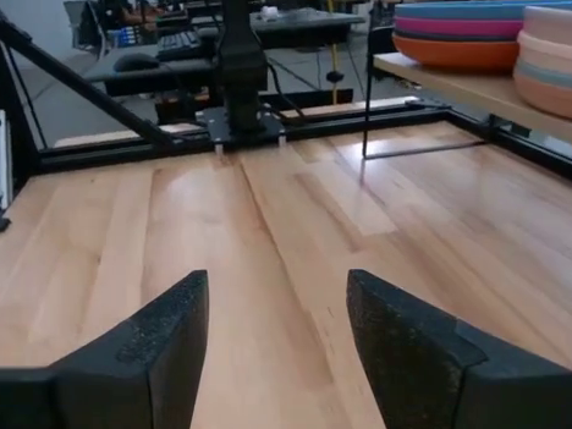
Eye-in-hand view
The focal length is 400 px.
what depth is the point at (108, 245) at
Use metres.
About 0.424 metres.
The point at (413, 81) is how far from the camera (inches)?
About 17.8 inches.
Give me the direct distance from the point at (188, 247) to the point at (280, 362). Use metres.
About 0.179 metres.
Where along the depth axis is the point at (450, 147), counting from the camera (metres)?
About 0.640 metres.
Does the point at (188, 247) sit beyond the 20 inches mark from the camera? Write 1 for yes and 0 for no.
0
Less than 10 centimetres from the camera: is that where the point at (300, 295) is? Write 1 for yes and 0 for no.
0
